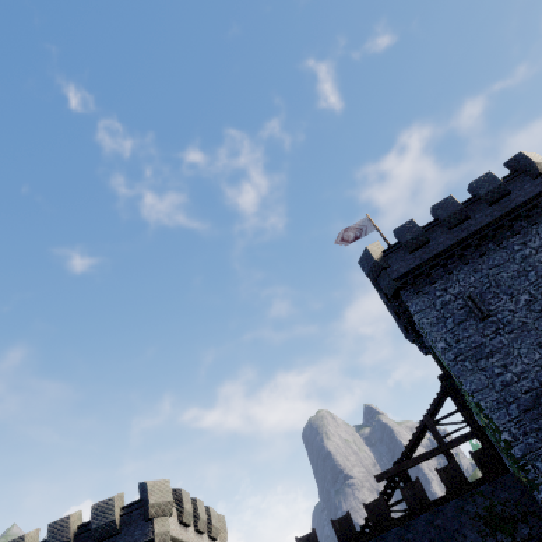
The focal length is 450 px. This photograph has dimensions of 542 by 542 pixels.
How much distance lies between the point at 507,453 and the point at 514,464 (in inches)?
18.8

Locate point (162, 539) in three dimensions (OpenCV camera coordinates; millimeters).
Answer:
(-5558, 13801, 23749)

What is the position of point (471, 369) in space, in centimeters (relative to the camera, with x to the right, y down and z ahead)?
(973, 469, 2181)

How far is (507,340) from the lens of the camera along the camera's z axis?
853 inches

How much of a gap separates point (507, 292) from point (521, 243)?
2971 mm

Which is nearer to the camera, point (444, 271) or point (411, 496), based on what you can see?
point (411, 496)

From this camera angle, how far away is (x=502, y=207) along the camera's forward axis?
24588 mm

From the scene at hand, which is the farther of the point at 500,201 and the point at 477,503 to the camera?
the point at 500,201

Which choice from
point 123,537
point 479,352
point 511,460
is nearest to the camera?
point 511,460

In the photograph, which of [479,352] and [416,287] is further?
[416,287]

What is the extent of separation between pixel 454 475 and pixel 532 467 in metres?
4.53

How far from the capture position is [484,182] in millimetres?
25289

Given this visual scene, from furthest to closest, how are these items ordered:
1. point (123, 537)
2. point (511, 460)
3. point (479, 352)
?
point (123, 537)
point (479, 352)
point (511, 460)

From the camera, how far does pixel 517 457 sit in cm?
1933

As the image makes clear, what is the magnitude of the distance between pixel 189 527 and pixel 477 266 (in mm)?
22573

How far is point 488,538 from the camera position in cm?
2000

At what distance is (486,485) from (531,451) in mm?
3092

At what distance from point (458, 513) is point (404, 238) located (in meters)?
14.0

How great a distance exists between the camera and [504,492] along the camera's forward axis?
20.6 metres

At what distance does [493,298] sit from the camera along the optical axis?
22.9m

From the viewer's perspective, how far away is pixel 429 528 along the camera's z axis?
21019mm

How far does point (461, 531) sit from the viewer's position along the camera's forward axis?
20490 mm

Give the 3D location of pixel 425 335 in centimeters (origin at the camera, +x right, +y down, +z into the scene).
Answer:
(896, 366, 2597)
